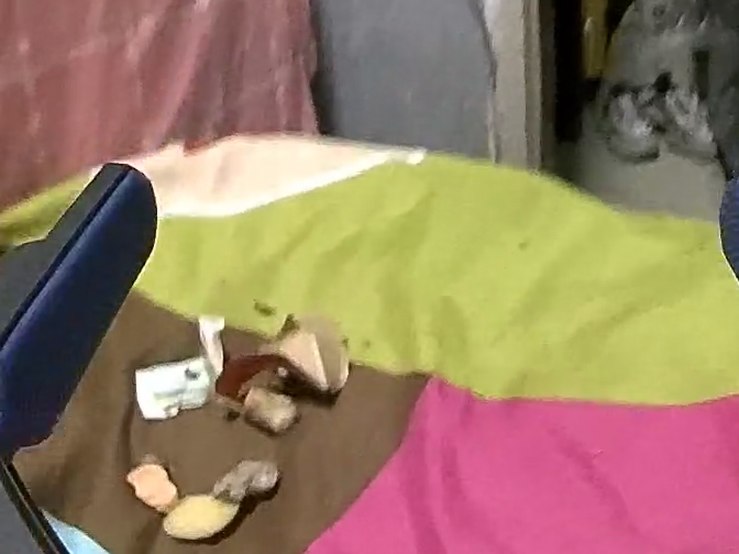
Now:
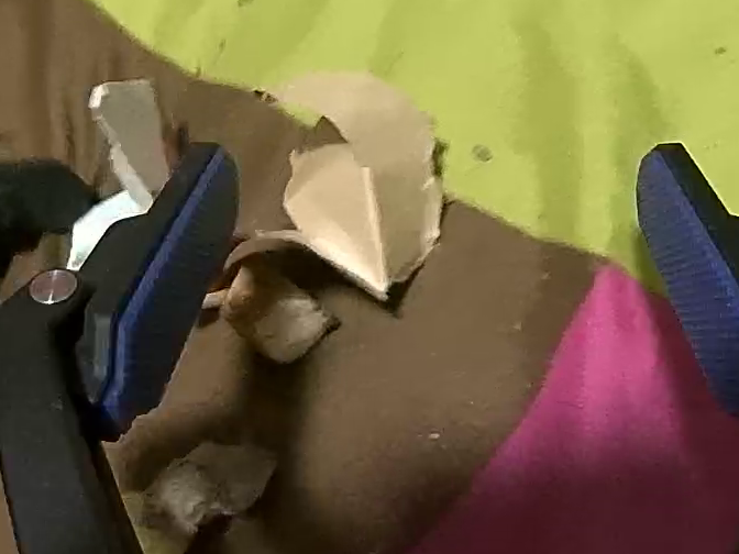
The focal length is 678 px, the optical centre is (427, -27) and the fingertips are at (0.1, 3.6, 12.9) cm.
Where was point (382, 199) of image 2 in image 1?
[321, 352]
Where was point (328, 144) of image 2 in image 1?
[291, 329]
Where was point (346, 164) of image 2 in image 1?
[302, 335]
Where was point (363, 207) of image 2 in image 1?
[313, 355]
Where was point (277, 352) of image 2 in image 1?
[274, 427]
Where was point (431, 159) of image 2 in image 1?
[341, 343]
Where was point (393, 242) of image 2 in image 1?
[325, 370]
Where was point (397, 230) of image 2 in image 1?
[329, 369]
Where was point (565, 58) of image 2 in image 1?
[406, 299]
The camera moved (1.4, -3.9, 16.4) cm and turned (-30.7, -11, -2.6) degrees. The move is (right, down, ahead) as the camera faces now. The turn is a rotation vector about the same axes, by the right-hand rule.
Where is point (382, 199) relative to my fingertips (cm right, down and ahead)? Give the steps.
Same point in image 1: (321, 352)
Lens distortion: too large to triangulate
Depth by eye ≈ 12.9 cm
Right of the camera ≈ -0.9 cm
Down from the camera ≈ 4.5 cm
Offset = (right, down, depth) − fingertips = (-0.9, 4.5, 12.9) − (0.1, 3.6, 12.9) = (-1.0, 0.9, 0.0) cm
Between the fingers? yes
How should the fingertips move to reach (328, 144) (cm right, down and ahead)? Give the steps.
Same point in image 1: (291, 329)
Lens distortion: too large to triangulate
Depth by eye ≈ 13.8 cm
Right of the camera = (x − centre x) × depth / focal length = (328 − 427) × 13.8 / 678 = -2.0 cm
Down from the camera = (y − centre y) × depth / focal length = (144 − (-27)) × 13.8 / 678 = 3.5 cm
Offset = (right, down, depth) − fingertips = (-2.0, 3.5, 13.8) − (0.1, 3.6, 12.9) = (-2.1, -0.1, 0.9) cm
Between the fingers? maybe
